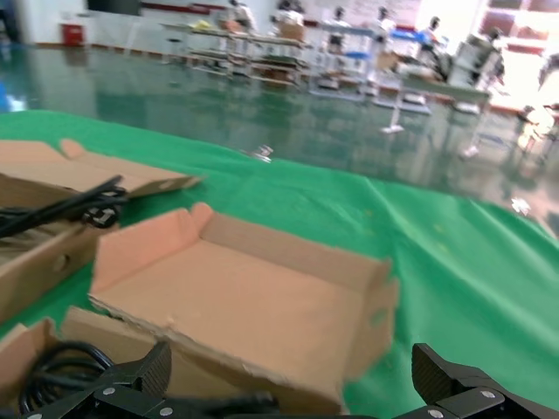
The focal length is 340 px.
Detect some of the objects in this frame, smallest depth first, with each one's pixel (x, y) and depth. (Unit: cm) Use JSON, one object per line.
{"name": "brown cardboard carton", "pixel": [191, 375], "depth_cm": 26.3}
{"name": "coiled black cable", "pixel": [67, 367], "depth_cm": 26.3}
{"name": "brown cardboard carton", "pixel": [32, 263], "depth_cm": 31.4}
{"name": "brown cardboard carton", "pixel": [293, 317], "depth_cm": 32.4}
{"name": "coiled black cable", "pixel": [100, 207], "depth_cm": 35.1}
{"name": "brown cardboard carton", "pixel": [32, 173], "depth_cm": 47.2}
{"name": "metal workbench", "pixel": [409, 85], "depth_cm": 282.0}
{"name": "brown cardboard carton", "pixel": [386, 60], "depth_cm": 309.6}
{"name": "metal workbench", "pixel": [365, 55], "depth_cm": 437.4}
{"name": "brown cardboard carton", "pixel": [286, 31], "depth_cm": 443.0}
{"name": "metal workbench", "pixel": [291, 62], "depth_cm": 468.5}
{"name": "metal workbench", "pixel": [224, 60], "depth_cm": 505.7}
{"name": "red box", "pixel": [72, 35], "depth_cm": 539.7}

